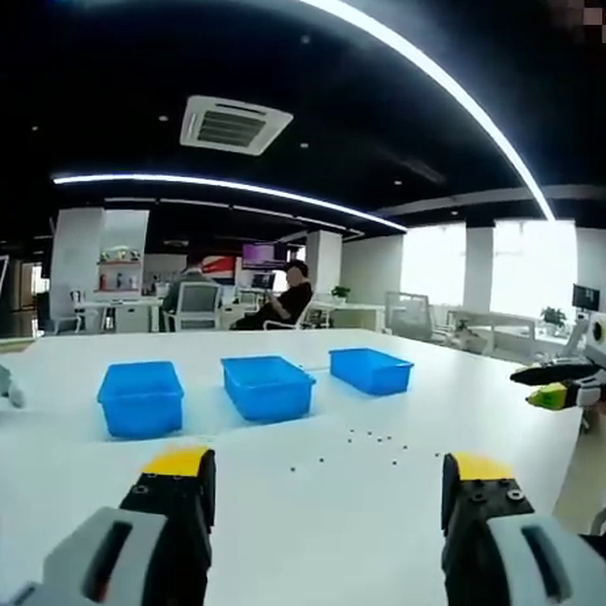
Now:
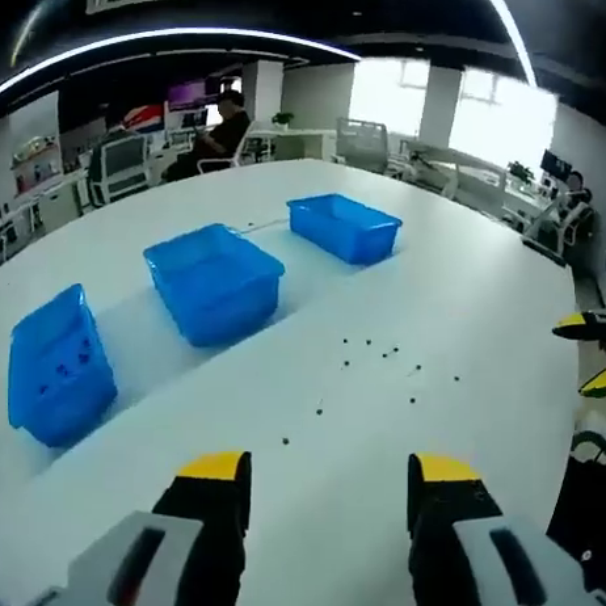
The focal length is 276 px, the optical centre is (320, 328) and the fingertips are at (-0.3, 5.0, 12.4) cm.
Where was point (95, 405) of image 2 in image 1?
[162, 425]
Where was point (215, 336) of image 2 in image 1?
[262, 415]
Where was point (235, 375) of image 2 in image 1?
[270, 436]
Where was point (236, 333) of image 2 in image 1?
[277, 416]
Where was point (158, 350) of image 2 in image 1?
[218, 416]
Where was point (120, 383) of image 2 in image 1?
[185, 424]
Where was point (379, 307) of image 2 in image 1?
[384, 417]
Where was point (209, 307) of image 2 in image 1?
[260, 393]
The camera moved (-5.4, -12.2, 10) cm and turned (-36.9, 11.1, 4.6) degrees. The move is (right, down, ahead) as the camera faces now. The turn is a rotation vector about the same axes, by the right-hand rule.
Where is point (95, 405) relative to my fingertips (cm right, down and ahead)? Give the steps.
In image 1: (162, 425)
Lens distortion: large, but it has little effect on this depth
Corrected for the turn = (162, 425) rotated by (36.9, -11.1, -4.6) degrees = (89, 258)
Parallax in y = 258 - 405 = -147 px
Pixels from centre = 258 - 328 = -70 px
Depth = (focal length * move down - pixels from centre * move ahead) / parallax = (276 * (-12.2) - (-70) * 10) / (-147) = (-3367.2 - (-700)) / (-147) = -2667.2 / (-147) = 18.1 cm
Right of the camera ≈ -20.6 cm
Down from the camera ≈ 7.1 cm
Offset = (right, down, depth) - fingertips = (-20.6, 7.1, 18.1) - (-0.3, 5.0, 12.4) = (-20.3, 2.1, 5.7) cm
Between the fingers? no
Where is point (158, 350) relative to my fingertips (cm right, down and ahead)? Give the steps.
In image 1: (218, 416)
Lens distortion: too large to triangulate
Depth by eye ≈ 25.3 cm
Right of the camera ≈ -17.1 cm
Down from the camera ≈ 2.3 cm
Offset = (right, down, depth) - fingertips = (-17.1, 2.3, 25.3) - (-0.3, 5.0, 12.4) = (-16.8, -2.7, 12.9) cm
Between the fingers? no
